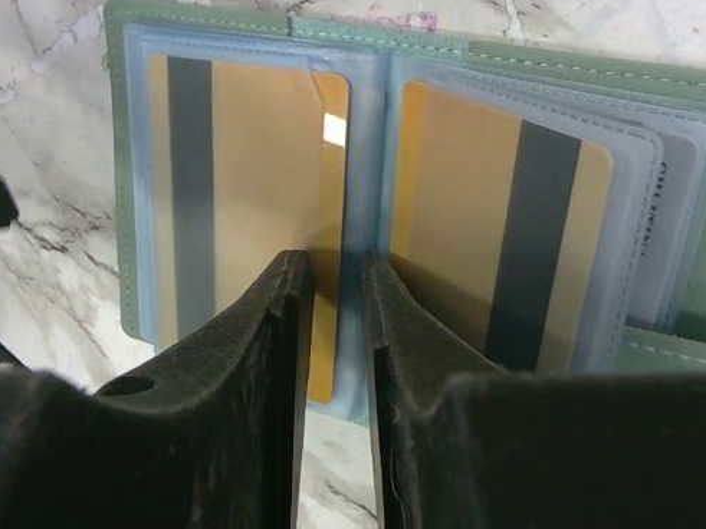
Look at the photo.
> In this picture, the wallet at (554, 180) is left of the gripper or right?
right
